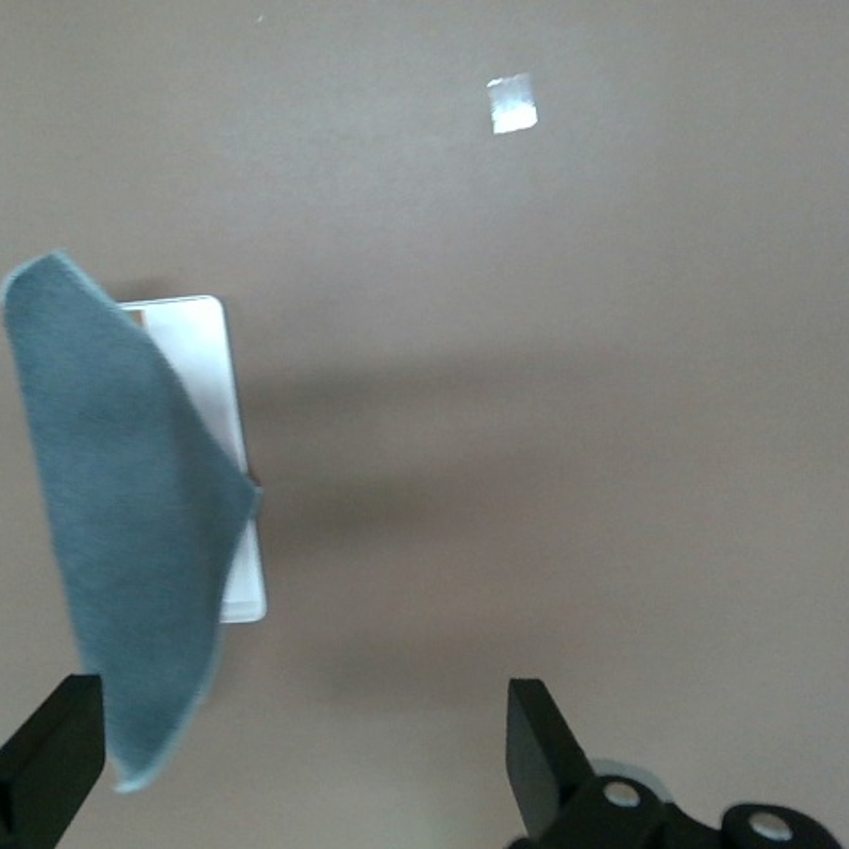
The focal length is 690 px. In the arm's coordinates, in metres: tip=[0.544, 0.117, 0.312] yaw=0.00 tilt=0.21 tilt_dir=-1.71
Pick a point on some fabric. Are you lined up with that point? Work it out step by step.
Fabric: pixel (152, 508)
Spot straight below the gripper: (349, 388)
Error right in the image: about -0.104 m
Error up in the image: about -0.038 m
Image right, in the arm's axes = (cos(yaw), sin(yaw)) = (cos(0.00), sin(0.00)) = (1.000, 0.000)
Image up, in the arm's axes = (-sin(yaw), cos(yaw)) = (0.000, 1.000)
Move = error right * image right + error up * image up = -0.104 * (1.000, 0.000) + (-0.038) * (0.000, 1.000) = (-0.104, -0.038) m
Goal = tip + move = (0.544, 0.117) + (-0.104, -0.038) = (0.440, 0.079) m
Length of the move = sqrt((-0.104)^2 + (-0.038)^2) = 0.111 m
Lined up (within 0.02 m)? 0.111 >= 0.02, so no
